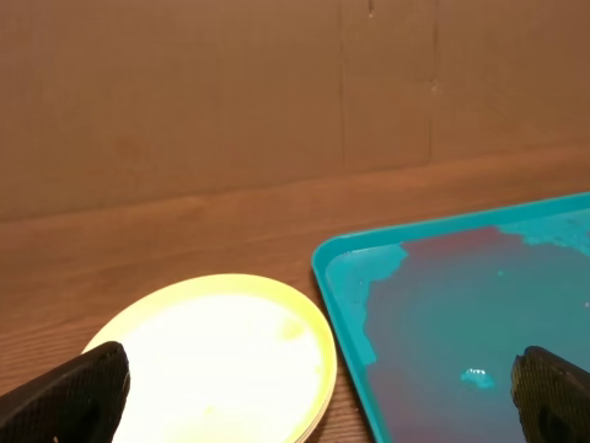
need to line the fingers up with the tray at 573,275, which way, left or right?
right
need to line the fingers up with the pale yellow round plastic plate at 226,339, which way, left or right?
left
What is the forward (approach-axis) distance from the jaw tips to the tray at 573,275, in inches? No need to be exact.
10 in
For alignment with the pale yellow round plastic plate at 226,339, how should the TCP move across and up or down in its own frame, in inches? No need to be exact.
3 in to the left, then 6 in down
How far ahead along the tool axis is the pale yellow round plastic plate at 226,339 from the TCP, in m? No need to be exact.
0.18 m
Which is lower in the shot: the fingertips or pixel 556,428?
pixel 556,428
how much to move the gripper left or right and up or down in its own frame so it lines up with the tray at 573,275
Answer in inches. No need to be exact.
9 in to the right, then 6 in down
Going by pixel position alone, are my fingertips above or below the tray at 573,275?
below
